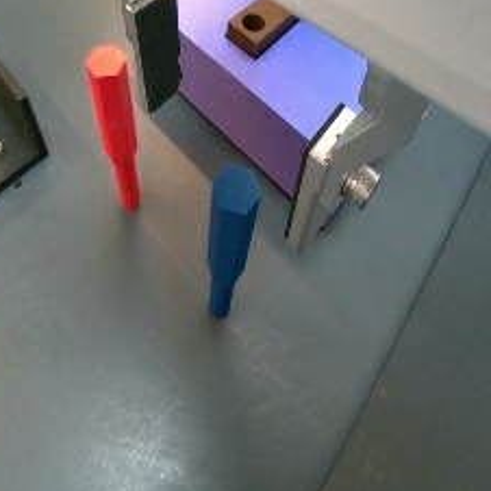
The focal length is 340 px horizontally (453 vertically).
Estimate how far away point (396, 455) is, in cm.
17.7
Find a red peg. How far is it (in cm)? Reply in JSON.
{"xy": [107, 66], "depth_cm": 18.7}
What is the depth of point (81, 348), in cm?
22.1
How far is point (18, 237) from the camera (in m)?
0.253
